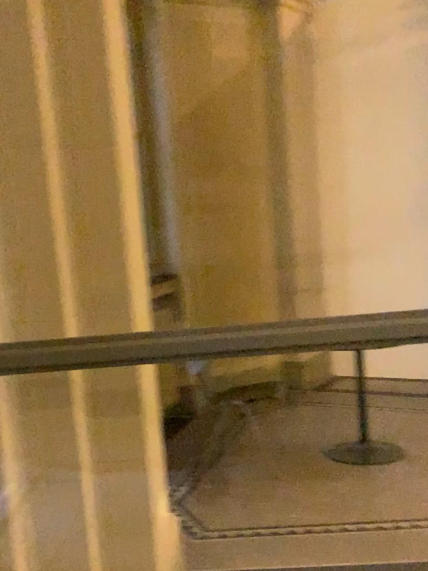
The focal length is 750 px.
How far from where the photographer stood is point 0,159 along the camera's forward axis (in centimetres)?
219

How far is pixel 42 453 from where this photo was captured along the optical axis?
226 centimetres

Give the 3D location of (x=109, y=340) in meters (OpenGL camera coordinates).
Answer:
(-0.25, -0.13, -1.82)

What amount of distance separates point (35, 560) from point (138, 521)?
0.43 metres

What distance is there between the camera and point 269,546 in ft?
10.5

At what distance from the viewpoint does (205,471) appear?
163 inches

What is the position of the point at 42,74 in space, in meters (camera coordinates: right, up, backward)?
(-0.51, 0.63, -2.25)

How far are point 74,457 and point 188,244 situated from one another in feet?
2.94

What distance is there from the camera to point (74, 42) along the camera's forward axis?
7.73 ft

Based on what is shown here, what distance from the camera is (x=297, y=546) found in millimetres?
3187

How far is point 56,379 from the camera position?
7.42ft

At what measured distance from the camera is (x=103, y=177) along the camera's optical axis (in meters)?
2.36

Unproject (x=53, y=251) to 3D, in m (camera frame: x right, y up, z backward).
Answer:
(-0.48, 0.10, -2.24)

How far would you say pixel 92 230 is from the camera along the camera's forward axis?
7.83 ft
